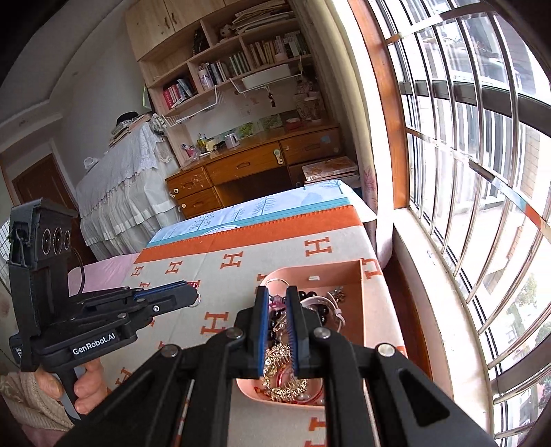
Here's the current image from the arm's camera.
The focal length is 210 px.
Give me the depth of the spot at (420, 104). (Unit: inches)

19.8 inches

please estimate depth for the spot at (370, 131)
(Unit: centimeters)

57.3 centimeters

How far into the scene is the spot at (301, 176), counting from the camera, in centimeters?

118.9 centimeters

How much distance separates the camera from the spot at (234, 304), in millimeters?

324 millimeters

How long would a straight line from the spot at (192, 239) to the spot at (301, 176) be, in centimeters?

82.2 centimeters

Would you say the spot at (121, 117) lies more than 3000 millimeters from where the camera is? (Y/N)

N

